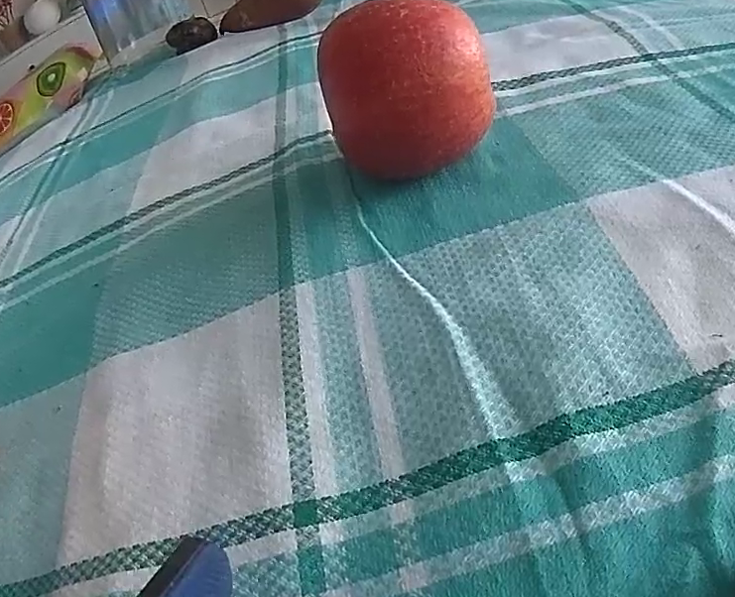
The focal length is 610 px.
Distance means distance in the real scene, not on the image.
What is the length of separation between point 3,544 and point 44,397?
2.31 inches

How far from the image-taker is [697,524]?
0.102 m

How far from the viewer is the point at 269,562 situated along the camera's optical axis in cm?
12.6

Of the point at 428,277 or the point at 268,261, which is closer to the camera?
the point at 428,277

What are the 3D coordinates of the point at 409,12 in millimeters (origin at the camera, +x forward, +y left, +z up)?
(187, -10, 95)

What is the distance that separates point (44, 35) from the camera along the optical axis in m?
2.486

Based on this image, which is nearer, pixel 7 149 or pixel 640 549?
pixel 640 549

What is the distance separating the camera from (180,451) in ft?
0.523

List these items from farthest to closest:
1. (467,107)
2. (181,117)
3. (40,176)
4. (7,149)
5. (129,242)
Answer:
1. (7,149)
2. (40,176)
3. (181,117)
4. (129,242)
5. (467,107)

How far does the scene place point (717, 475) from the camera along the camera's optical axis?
0.108 m

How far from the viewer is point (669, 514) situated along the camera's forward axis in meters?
0.106

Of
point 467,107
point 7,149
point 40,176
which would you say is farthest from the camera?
point 7,149

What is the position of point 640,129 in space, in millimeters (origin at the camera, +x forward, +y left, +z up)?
(209, -100, 67)

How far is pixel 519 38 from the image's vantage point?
0.301 meters

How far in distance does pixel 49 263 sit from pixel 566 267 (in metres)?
0.244

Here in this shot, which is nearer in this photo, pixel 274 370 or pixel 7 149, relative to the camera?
pixel 274 370

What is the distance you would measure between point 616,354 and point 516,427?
3.2 cm

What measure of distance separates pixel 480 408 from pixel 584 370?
0.027 m

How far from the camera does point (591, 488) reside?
11.5cm

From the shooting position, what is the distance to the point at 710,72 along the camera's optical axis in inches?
9.09

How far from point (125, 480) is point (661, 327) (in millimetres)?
151

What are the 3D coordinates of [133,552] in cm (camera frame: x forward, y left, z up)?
(14.0, 6.3, -6.2)

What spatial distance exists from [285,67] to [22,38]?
10.001ft
